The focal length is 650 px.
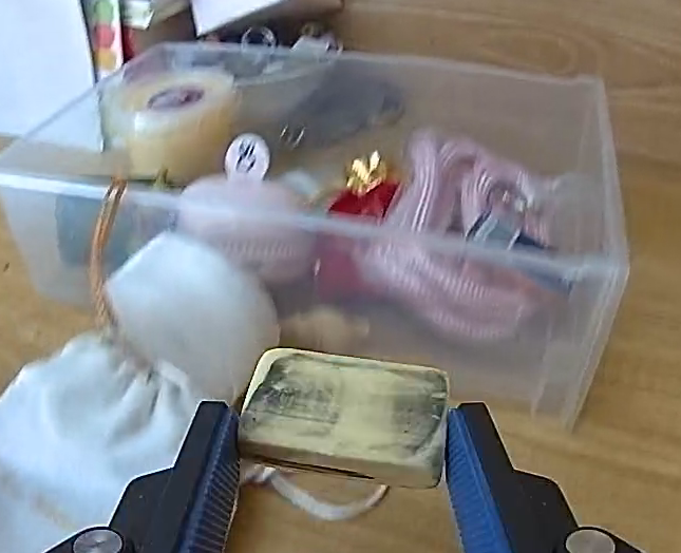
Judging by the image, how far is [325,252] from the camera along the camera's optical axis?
21.6 centimetres

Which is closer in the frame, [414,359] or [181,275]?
[181,275]

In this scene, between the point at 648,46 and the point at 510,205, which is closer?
the point at 510,205

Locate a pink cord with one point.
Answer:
(453, 236)

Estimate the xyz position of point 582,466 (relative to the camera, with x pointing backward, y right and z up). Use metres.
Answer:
(-0.219, 0.088, -0.069)

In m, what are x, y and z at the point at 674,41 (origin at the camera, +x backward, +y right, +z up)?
(-0.345, 0.205, 0.143)

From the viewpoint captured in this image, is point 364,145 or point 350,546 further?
point 364,145

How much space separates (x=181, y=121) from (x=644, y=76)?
0.281 m

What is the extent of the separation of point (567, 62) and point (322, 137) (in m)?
0.165

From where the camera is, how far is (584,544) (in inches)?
2.88

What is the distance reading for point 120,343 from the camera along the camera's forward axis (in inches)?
8.39

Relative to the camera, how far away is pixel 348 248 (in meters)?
0.212

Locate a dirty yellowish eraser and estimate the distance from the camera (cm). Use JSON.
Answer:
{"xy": [344, 419], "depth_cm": 12.1}

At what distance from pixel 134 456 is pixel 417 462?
93 mm

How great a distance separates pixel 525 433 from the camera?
232 millimetres

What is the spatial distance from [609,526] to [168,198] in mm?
191

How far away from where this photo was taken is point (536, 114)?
320 millimetres

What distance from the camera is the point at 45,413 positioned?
6.98 inches

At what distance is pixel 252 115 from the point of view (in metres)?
0.377
